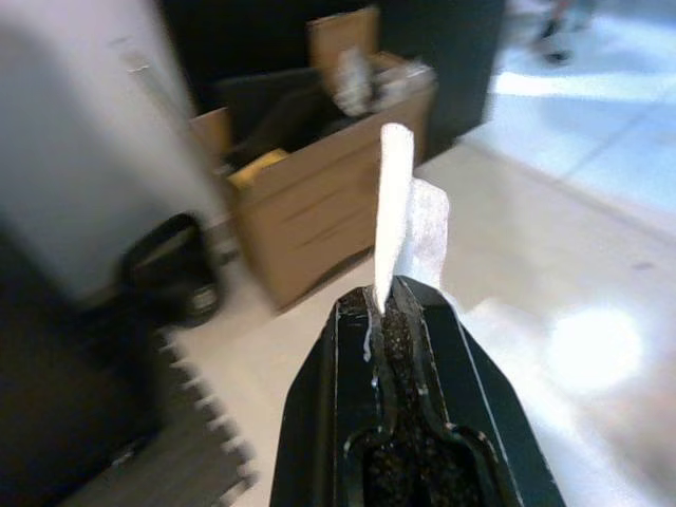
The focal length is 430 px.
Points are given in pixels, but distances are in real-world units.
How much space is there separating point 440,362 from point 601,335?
987 millimetres

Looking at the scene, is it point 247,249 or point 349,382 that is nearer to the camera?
point 349,382

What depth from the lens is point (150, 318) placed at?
3.111 ft

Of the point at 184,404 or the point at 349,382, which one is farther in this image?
the point at 184,404

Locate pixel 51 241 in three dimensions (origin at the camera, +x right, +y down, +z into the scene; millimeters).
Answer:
(-583, -22, 865)

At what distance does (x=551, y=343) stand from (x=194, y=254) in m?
0.76

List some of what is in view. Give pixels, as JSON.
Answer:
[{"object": "crumpled white tissue", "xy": [407, 226]}]

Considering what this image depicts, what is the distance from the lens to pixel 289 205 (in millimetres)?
804

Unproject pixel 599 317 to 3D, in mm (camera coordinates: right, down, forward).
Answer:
(551, 139, 914)

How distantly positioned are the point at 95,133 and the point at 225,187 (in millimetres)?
265

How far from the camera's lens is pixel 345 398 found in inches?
2.48

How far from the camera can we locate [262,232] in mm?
802

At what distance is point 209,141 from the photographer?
81.9 centimetres

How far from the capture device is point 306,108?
0.80m

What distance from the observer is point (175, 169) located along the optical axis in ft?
3.09

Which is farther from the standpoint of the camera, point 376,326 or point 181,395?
point 181,395

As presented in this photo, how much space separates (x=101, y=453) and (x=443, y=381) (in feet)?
3.07

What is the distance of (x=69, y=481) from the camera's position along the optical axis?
2.586 ft
